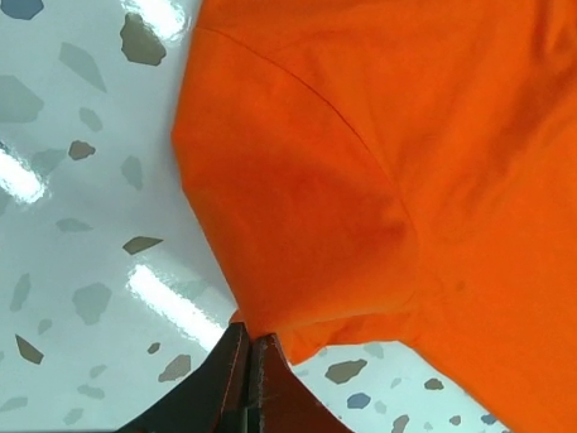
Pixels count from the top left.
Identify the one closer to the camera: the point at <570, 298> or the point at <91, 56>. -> the point at <91, 56>
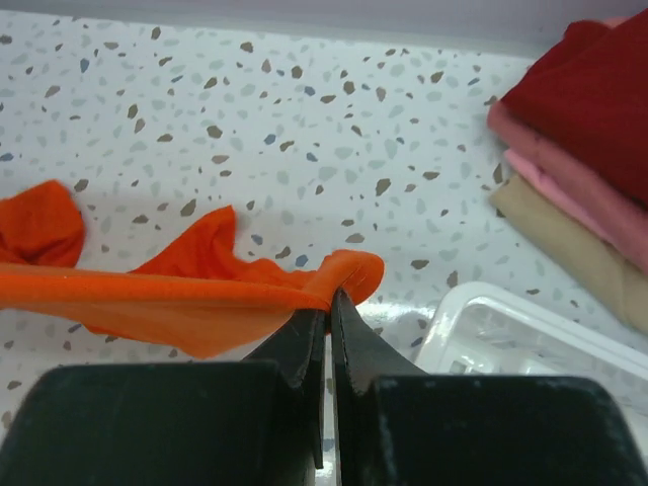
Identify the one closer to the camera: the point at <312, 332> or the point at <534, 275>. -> the point at <312, 332>
